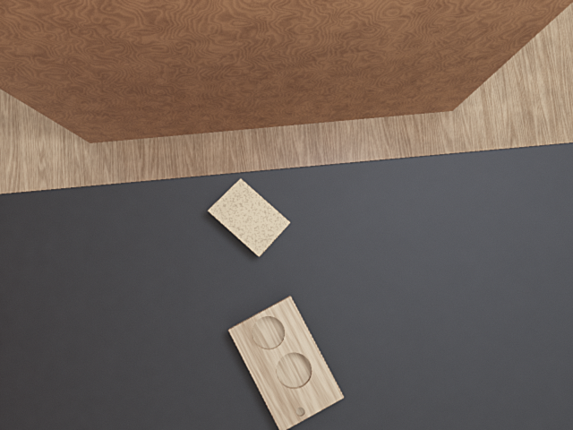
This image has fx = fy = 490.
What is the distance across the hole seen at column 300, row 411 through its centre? 1.1cm.
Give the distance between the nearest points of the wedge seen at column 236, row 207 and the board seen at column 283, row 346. 6.4cm.
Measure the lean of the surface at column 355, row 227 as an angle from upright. 90°.
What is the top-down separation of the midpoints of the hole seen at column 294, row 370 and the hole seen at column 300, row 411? 5.1cm.
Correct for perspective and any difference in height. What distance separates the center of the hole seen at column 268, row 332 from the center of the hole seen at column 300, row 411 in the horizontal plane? 10.5cm.
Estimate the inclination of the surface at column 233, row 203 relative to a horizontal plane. 18°.
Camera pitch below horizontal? 85°.
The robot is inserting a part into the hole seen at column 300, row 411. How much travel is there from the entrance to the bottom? 0.5cm.
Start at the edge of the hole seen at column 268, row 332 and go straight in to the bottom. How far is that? 0.9cm.
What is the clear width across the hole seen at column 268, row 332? 4.2cm.
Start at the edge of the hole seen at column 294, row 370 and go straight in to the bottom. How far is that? 0.9cm.
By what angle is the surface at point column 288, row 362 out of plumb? 90°.
